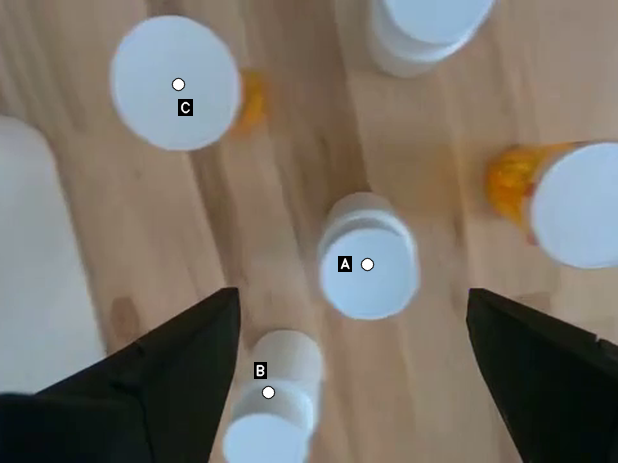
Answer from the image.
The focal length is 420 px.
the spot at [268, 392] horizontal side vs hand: left
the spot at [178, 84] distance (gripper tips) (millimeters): 100
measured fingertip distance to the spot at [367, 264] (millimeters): 43
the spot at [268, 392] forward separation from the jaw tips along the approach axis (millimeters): 50
